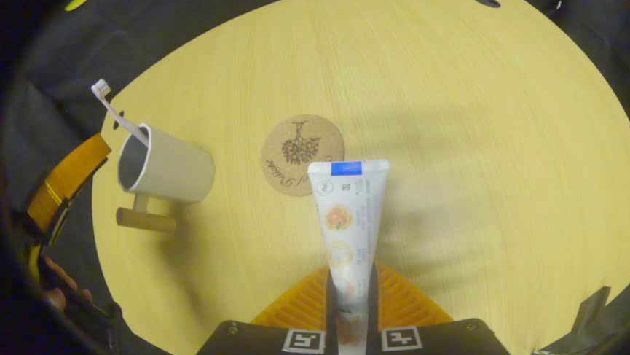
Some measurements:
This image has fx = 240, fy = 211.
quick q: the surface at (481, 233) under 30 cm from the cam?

yep

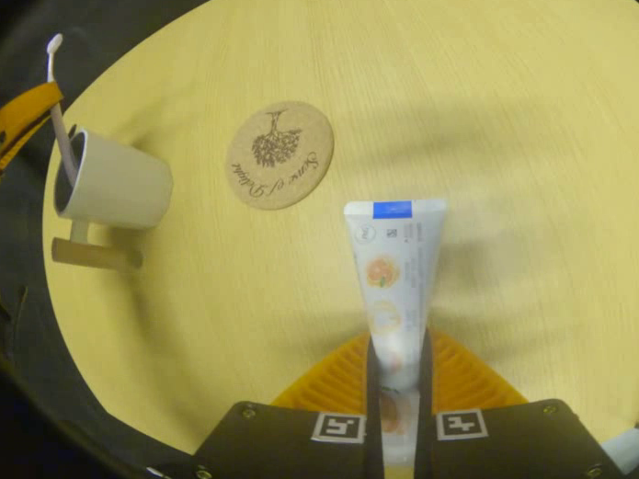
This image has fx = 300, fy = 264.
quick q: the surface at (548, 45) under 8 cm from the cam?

nope

